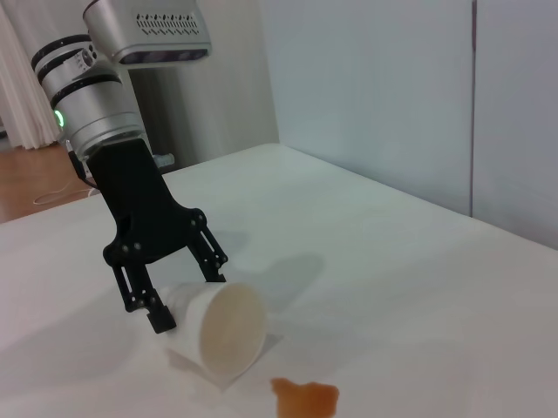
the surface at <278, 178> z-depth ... 80.2 centimetres
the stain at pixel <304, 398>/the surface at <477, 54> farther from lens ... the surface at <477, 54>
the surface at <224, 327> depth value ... 39.9 centimetres
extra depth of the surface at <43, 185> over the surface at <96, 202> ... 221.0 centimetres
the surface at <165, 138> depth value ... 202.0 centimetres
